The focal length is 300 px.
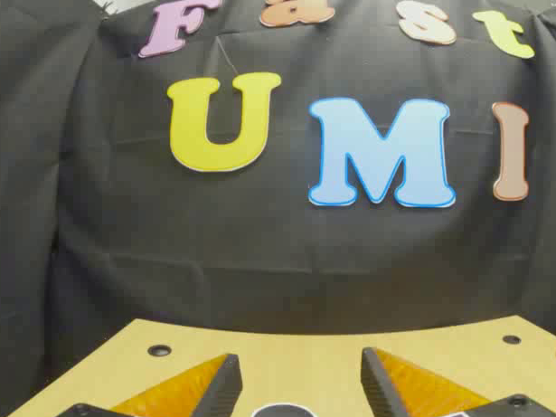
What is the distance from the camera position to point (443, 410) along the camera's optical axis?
62 millimetres

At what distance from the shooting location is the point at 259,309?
26.30 inches

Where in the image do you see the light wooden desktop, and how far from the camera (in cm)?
(326, 362), 53.8 cm

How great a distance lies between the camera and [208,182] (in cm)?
67.9

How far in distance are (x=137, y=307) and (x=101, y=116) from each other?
63.9 centimetres

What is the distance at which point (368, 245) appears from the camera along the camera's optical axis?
25.24 inches

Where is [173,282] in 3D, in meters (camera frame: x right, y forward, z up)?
(-0.275, 0.696, -0.216)

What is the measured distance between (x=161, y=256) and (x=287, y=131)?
1.559ft

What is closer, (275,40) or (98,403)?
(98,403)

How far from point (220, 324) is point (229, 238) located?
260 millimetres

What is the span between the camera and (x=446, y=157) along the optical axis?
0.602 metres

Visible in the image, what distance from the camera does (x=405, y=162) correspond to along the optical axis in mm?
617

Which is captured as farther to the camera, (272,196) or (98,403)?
(272,196)

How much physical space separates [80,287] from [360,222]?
850mm

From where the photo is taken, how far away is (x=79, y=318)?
72.5 centimetres

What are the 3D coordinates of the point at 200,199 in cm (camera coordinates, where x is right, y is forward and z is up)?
(-18.8, 68.2, 2.6)

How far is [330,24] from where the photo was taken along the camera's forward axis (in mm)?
615
